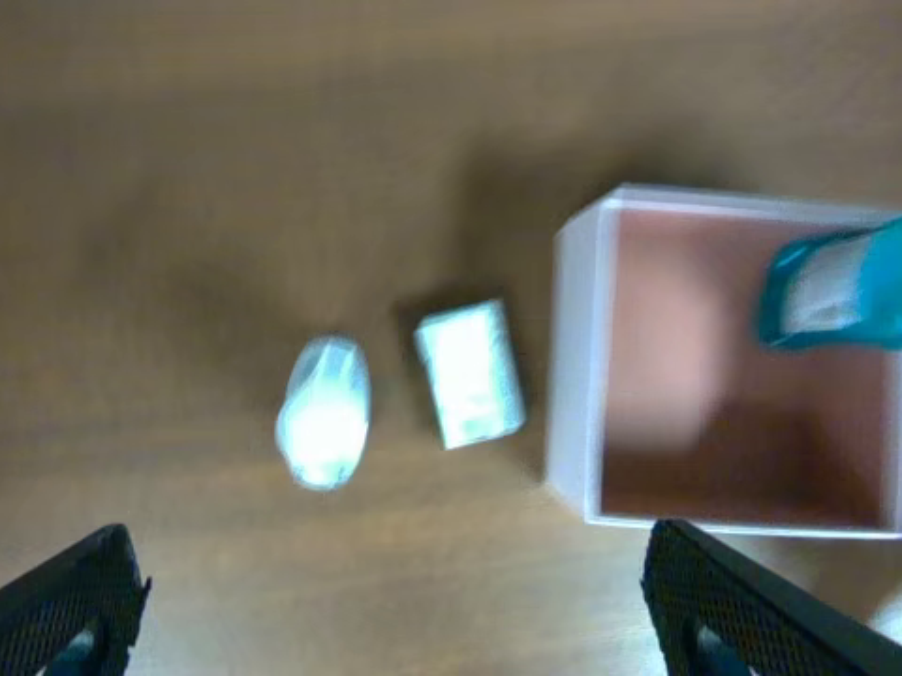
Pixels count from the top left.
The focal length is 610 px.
**How far ahead of the fingertips, along the approach axis, is the blue mouthwash bottle?
Options: 5.1 centimeters | 23.3 centimeters | 10.9 centimeters | 49.9 centimeters**
23.3 centimeters

**Is the target, the blue mouthwash bottle, left or right of where the fingers are?
Options: right | left**
right

